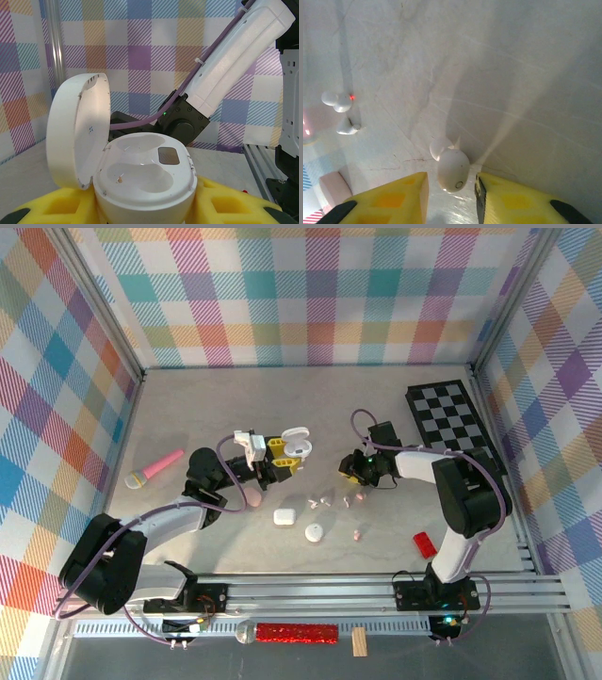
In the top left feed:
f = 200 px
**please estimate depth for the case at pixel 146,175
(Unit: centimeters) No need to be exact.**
7 centimeters

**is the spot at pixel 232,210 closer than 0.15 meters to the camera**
Yes

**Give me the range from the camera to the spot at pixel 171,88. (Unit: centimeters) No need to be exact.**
73 centimeters

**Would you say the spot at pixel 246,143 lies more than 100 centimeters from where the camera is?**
No

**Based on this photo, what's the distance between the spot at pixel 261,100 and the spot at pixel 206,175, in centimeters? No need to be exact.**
33 centimeters

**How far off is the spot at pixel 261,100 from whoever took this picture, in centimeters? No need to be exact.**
67 centimeters

